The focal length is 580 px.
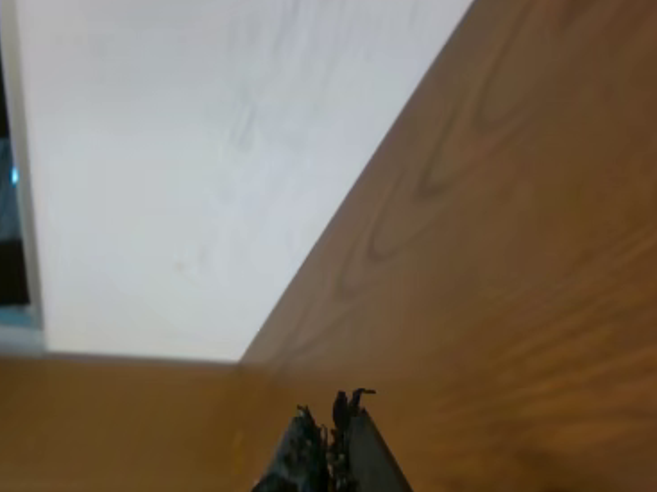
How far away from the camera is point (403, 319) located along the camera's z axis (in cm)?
52.4

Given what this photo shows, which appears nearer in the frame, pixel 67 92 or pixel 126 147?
pixel 67 92

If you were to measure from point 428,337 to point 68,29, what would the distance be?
0.39 metres

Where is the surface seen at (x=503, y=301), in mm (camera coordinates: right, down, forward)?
(118, 38, 396)

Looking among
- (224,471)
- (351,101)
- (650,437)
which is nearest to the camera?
(650,437)

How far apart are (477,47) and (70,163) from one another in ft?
1.40

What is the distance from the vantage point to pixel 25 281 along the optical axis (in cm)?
89.6

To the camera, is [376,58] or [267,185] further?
[267,185]

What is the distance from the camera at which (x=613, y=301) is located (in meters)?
0.31

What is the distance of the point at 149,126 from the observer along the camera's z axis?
0.57m

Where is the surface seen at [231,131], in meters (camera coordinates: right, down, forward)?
(-0.098, -0.116, 0.587)

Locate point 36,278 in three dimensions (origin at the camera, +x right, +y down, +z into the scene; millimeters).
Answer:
(-423, 47, 826)

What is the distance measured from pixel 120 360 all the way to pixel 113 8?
0.74m

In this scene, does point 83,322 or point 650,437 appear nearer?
point 650,437

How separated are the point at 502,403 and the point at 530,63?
0.755ft

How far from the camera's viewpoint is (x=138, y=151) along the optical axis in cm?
60.1

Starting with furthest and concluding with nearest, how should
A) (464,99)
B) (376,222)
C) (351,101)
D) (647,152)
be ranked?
(376,222) > (351,101) > (464,99) > (647,152)

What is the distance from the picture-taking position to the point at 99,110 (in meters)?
0.55

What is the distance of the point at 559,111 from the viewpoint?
0.37m

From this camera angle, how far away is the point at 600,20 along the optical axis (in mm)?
342

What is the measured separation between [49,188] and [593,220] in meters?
0.56

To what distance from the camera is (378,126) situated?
1.954 feet

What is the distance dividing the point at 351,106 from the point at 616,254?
32.2 cm
